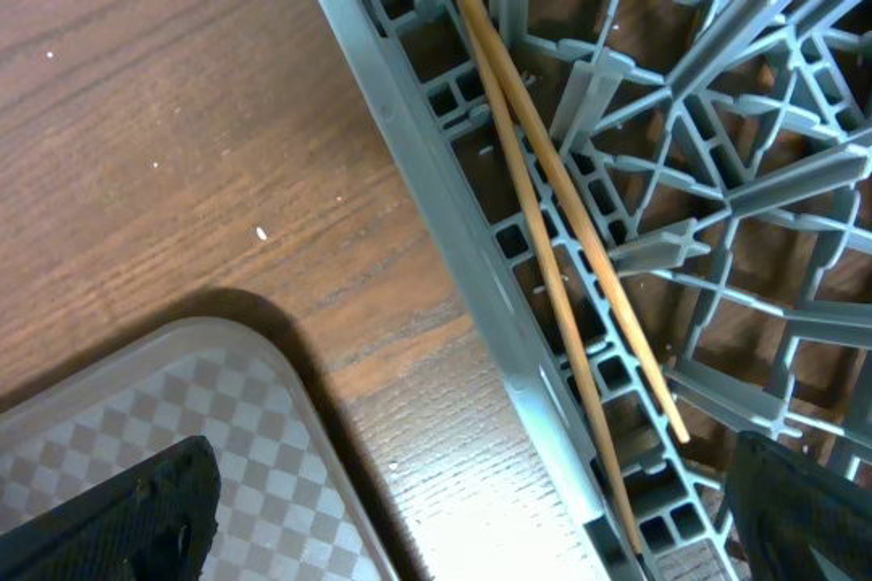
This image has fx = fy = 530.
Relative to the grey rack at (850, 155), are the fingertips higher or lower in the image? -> lower
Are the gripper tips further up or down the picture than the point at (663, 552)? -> up
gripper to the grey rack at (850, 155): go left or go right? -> right
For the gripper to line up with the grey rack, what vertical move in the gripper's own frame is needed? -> 43 millimeters up
